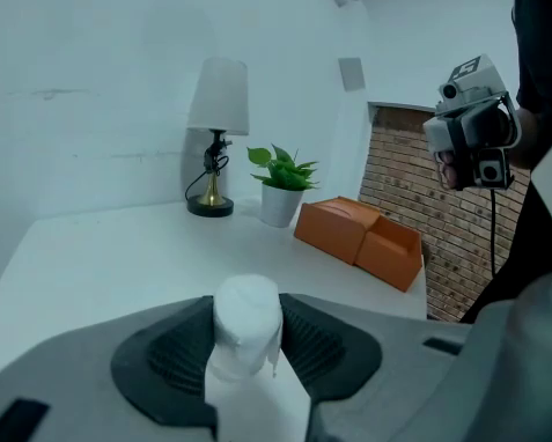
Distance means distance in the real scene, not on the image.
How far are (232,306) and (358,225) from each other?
0.296m

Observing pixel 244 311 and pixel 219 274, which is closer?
pixel 244 311

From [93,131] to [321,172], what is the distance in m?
1.124

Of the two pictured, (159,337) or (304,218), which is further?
(304,218)

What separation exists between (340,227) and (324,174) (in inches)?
35.18

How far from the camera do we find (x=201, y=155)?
47.3 centimetres

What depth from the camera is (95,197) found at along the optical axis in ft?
0.924

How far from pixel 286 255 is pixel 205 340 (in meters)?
0.261

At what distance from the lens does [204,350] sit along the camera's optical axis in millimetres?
74

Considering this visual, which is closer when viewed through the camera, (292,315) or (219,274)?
(292,315)

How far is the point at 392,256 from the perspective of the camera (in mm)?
296

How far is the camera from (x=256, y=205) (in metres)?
0.581

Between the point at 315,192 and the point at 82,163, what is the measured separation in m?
1.132

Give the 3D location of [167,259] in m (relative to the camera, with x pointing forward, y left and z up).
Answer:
(0.235, 0.166, -0.063)

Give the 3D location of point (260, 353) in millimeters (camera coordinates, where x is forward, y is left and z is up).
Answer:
(78, 5, -68)

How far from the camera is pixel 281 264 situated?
0.984 ft

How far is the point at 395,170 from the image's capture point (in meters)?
1.167

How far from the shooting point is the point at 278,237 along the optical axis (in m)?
0.389

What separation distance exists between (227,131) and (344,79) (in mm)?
1157

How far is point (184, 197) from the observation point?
475mm

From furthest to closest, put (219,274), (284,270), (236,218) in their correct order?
(236,218) > (284,270) > (219,274)

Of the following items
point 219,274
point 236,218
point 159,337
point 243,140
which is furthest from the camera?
point 243,140

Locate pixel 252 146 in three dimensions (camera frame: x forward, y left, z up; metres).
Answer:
(0.617, 0.081, 0.280)
